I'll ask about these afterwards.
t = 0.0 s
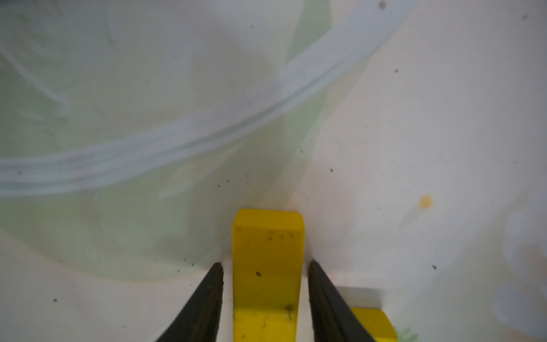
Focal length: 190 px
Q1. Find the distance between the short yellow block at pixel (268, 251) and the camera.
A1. 3.1 inches.

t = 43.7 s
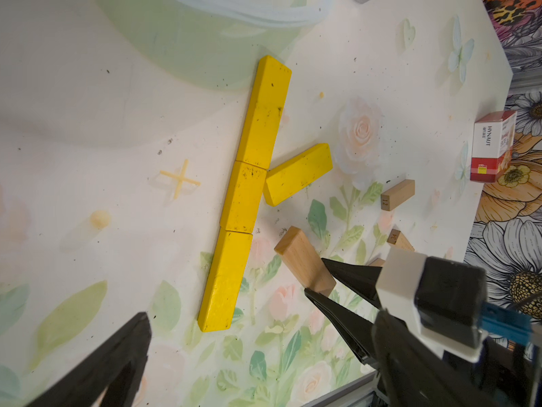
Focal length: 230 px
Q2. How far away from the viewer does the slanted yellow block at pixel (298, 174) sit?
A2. 9.4 inches.

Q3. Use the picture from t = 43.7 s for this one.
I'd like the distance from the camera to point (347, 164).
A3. 11.9 inches.

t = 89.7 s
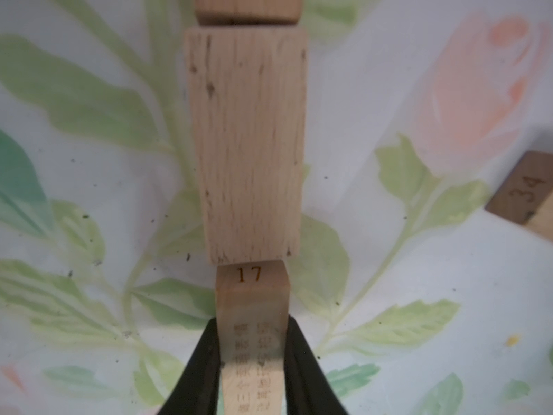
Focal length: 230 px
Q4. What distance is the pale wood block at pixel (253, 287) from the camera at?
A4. 2.9 inches.

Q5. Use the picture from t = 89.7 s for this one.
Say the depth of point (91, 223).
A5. 2.9 inches.

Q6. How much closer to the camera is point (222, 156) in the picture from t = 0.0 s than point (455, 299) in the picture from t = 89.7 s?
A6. 1.2 inches.

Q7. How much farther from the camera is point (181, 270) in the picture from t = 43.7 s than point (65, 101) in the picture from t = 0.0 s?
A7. 4.5 inches.

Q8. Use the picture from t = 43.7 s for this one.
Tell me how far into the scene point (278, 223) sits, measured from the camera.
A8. 10.0 inches.

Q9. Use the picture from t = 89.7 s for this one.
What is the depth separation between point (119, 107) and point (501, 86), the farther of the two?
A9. 0.9 inches.

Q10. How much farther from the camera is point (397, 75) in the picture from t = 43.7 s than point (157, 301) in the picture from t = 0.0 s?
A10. 8.8 inches.

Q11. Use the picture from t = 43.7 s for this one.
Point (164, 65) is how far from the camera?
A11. 6.5 inches.

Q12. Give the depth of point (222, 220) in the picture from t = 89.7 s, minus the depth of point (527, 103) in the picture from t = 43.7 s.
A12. -22.8 inches.

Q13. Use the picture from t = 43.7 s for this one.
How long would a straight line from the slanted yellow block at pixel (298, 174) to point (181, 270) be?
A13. 5.6 inches.

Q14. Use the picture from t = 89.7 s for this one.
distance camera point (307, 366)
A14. 2.7 inches.

